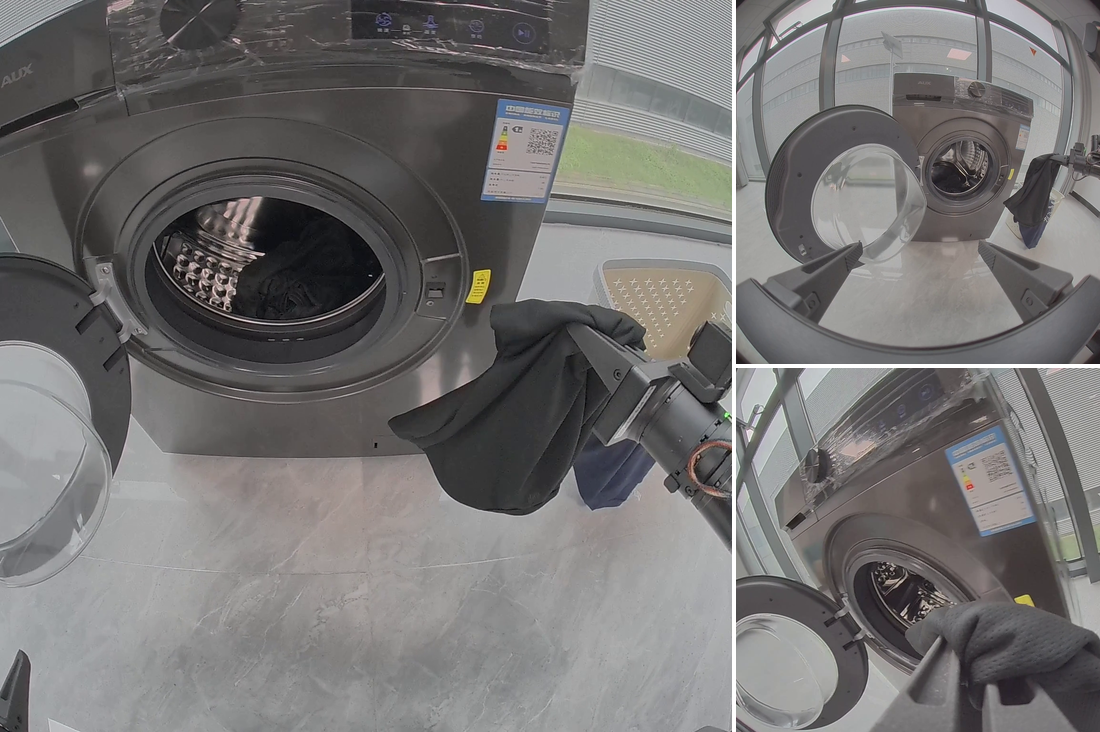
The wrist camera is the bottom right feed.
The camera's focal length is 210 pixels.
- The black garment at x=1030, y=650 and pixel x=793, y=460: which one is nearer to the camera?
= black garment at x=1030, y=650
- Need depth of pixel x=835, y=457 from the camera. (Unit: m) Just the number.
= 0.303
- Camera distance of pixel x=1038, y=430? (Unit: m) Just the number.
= 0.671
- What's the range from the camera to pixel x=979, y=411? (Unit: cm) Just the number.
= 17.3
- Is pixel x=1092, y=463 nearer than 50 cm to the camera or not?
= No
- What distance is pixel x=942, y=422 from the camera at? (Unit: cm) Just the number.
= 19.6
